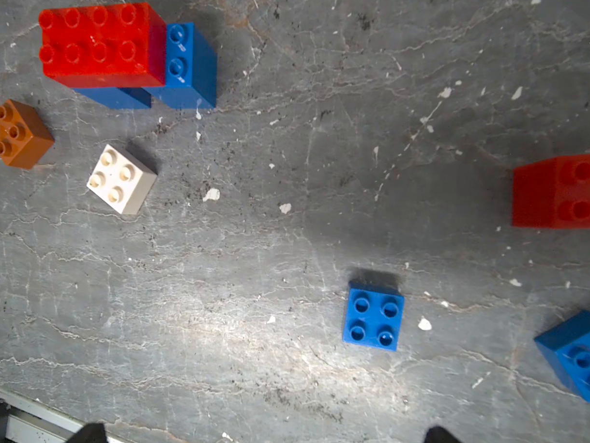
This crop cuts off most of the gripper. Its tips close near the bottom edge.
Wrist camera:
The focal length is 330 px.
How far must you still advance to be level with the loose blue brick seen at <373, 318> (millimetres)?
94

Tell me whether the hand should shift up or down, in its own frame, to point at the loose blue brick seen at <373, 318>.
down

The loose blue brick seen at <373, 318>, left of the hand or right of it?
right

